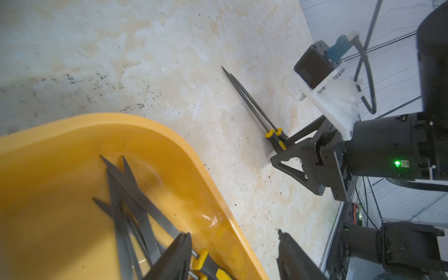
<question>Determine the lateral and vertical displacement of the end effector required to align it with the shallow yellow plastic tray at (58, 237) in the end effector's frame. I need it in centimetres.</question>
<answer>left: 11.0, down: 0.7</answer>
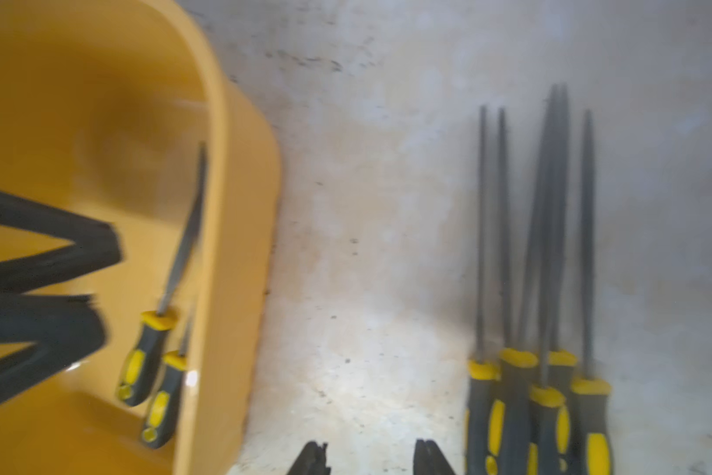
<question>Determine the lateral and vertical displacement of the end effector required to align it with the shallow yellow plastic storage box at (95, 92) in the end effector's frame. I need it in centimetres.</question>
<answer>left: 16.1, up: 9.9</answer>
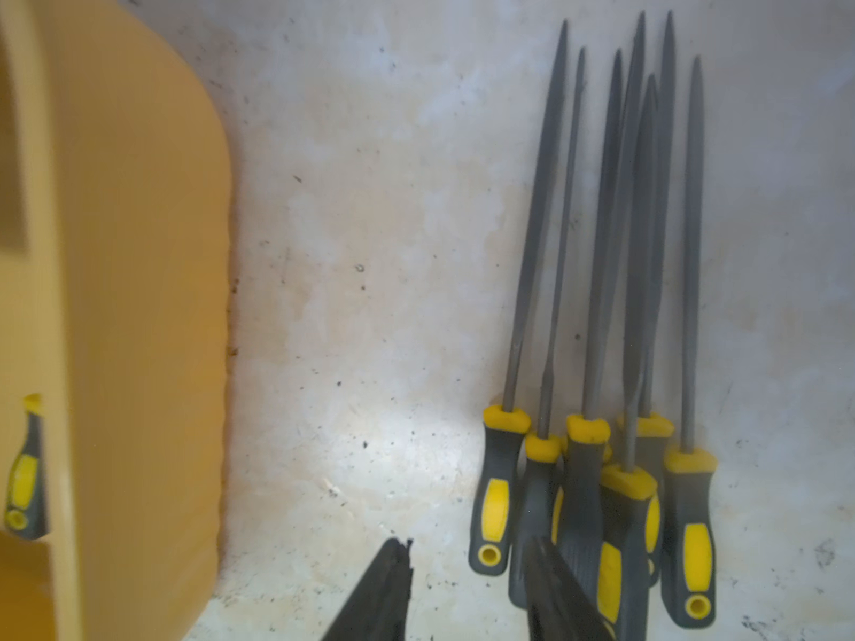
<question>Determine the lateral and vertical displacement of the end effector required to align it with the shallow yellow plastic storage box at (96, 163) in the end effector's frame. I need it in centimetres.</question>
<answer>left: 7.8, up: 8.4</answer>
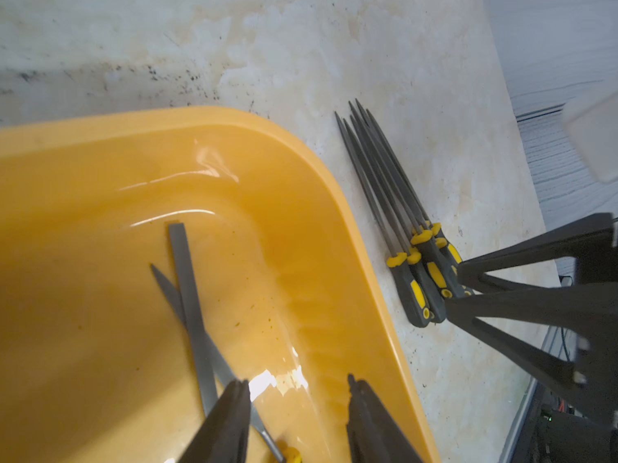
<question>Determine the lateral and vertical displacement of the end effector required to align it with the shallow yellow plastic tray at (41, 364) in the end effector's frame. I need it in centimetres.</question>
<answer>left: 8.5, up: 0.5</answer>
